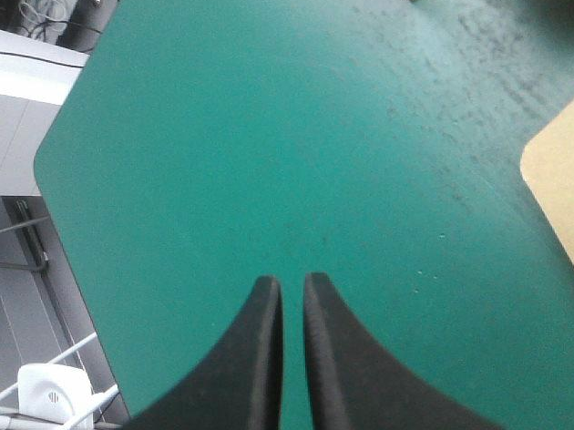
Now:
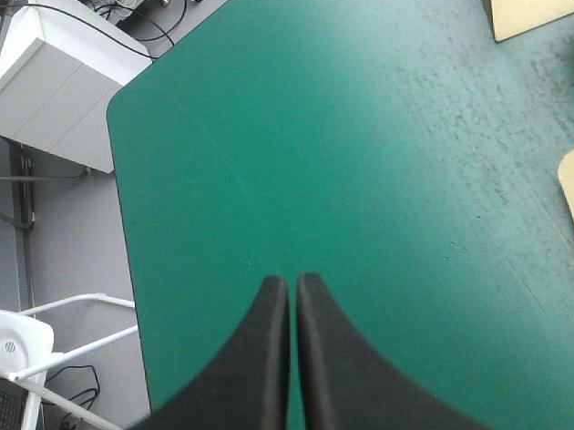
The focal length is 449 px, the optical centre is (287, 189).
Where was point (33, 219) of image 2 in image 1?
[46, 258]
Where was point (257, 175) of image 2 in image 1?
[192, 222]
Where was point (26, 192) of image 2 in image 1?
[31, 234]
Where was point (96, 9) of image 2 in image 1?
[30, 33]
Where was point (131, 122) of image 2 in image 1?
[57, 182]
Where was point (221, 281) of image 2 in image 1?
[189, 350]
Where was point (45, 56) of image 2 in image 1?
out of view
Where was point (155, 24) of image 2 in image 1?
[93, 29]
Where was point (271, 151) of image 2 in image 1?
[200, 191]
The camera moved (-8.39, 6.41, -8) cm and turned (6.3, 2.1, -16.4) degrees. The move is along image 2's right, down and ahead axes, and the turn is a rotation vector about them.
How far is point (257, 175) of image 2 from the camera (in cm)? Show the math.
Match in image 1: (192, 222)
Lens distortion: small
Corrected for the turn = (192, 222) rotated by (-6.3, -2.1, 16.4) degrees = (161, 241)
Disparity in x = 161 - 257 = -96 px
Pixels from centre = 161 - 287 = -126 px
Depth = (focal length × move right - pixels from centre × move ahead) / disparity = (449 × (-8.39) - (-126) × (-8)) / (-96) = (-3767.11 - 1008) / (-96) = -4775.11 / (-96) = 49.7 cm
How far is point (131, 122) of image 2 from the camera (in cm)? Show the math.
Match in image 1: (57, 182)
Lens distortion: small
Corrected for the turn = (57, 182) rotated by (-6.3, -2.1, 16.4) degrees = (41, 163)
Disparity in x = 41 - 131 = -90 px
Pixels from centre = 41 - 287 = -246 px
Depth = (focal length × move right - pixels from centre × move ahead) / disparity = (449 × (-8.39) - (-246) × (-8)) / (-90) = (-3767.11 - 1968) / (-90) = -5735.11 / (-90) = 63.7 cm
